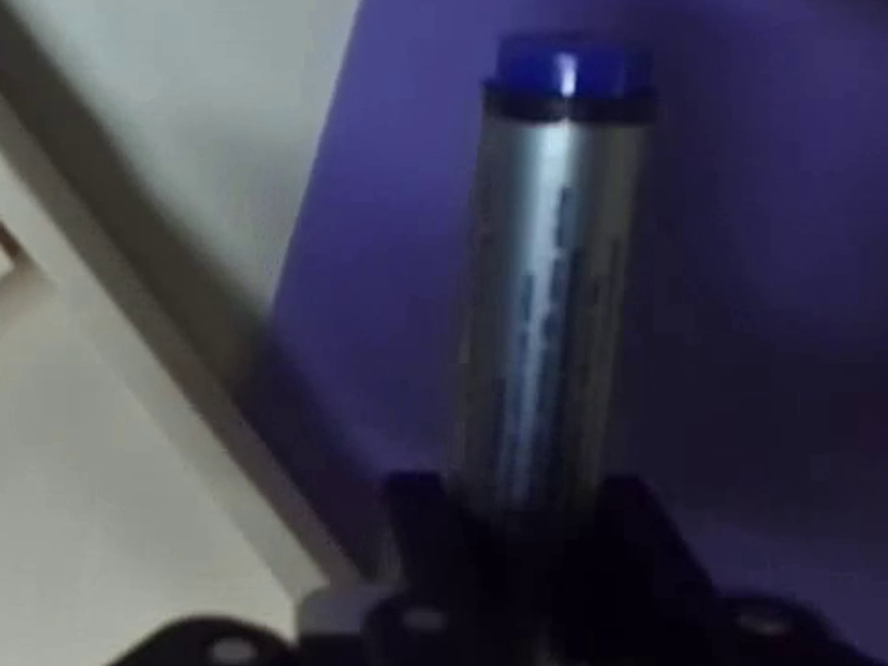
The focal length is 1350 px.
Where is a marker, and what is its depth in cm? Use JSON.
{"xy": [547, 277], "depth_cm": 15.2}
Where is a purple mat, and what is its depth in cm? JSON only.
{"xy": [861, 369], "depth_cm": 22.2}
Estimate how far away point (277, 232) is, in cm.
21.2
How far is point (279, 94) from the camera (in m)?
0.205
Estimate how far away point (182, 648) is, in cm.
11.9
